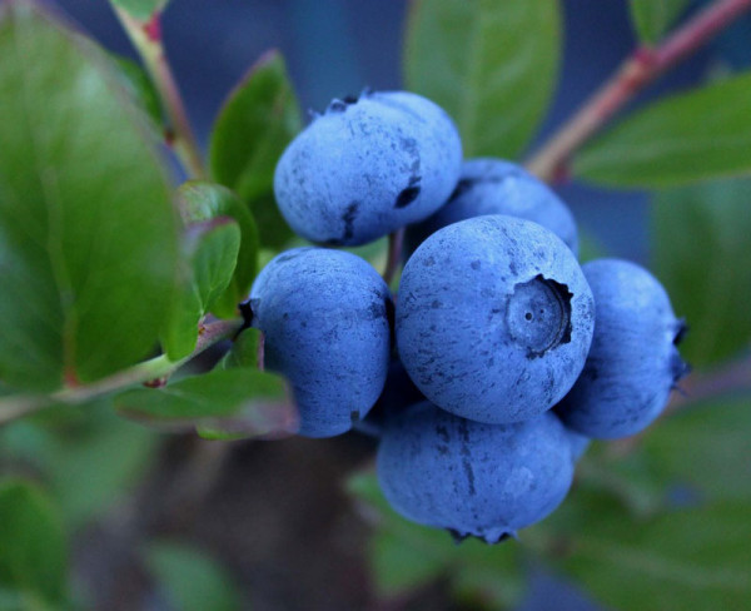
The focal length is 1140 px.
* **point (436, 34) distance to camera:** 11.2 centimeters
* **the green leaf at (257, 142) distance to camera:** 9.6 centimeters
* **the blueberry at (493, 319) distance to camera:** 6.9 centimeters
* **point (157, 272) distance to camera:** 6.4 centimeters
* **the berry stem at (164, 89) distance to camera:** 9.7 centimeters
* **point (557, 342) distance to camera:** 7.1 centimeters
